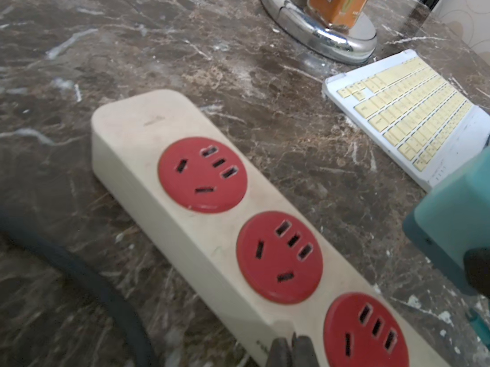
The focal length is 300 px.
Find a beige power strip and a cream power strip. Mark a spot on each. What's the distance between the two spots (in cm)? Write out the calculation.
Beige power strip: at (137, 125), depth ≈ 12.4 cm
Cream power strip: at (226, 224), depth ≈ 11.5 cm
Offset across the image ≈ 5.4 cm
Depth offset = 12.4 - 11.5 = 0.9 cm
Distance = √(offset across the image² + depth offset²) = √(5.4² + 0.9²) = 5.5 cm
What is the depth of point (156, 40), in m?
0.210
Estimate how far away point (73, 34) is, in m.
0.180
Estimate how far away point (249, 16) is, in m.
0.292
